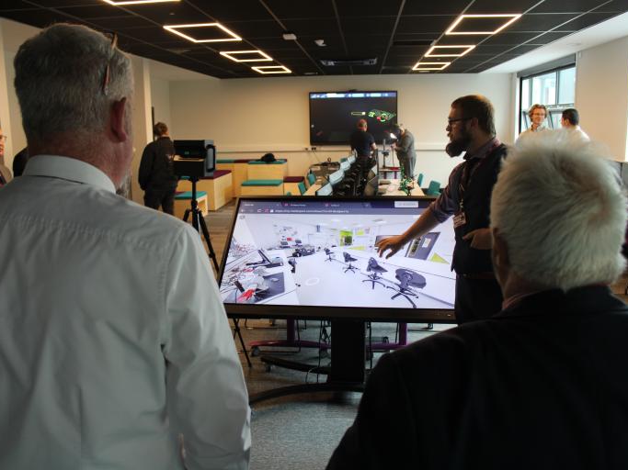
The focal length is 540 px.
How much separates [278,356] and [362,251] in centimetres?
142

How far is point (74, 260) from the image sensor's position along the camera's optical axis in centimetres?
85

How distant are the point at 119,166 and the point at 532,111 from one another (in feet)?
22.7

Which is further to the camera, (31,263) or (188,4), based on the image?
(188,4)

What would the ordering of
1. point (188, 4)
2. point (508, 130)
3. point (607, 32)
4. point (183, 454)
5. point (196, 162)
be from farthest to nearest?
point (508, 130)
point (607, 32)
point (188, 4)
point (196, 162)
point (183, 454)

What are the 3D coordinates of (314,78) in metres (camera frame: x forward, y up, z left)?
(14.14, 4.13, 0.00)

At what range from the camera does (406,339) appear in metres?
3.88

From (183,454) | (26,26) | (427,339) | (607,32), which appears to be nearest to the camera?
(427,339)

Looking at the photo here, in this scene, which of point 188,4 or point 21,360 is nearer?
point 21,360

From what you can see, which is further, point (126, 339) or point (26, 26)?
point (26, 26)

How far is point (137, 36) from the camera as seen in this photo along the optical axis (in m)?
7.24

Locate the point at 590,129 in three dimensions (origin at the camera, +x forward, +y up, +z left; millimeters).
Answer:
(9110, 1766, -4640)

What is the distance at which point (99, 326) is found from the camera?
85 cm

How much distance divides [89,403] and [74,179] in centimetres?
38

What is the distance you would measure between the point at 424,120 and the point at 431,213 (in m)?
12.3

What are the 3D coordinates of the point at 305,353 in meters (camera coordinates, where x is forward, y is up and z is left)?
(3.79, -0.84, 0.06)

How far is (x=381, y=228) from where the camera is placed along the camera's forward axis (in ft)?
8.61

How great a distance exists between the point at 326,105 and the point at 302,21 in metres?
7.62

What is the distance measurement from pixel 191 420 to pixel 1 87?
6297 millimetres

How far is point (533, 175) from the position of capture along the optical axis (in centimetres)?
86

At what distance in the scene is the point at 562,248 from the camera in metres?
0.82

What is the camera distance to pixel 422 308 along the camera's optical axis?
94.8 inches

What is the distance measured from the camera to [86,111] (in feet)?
3.00
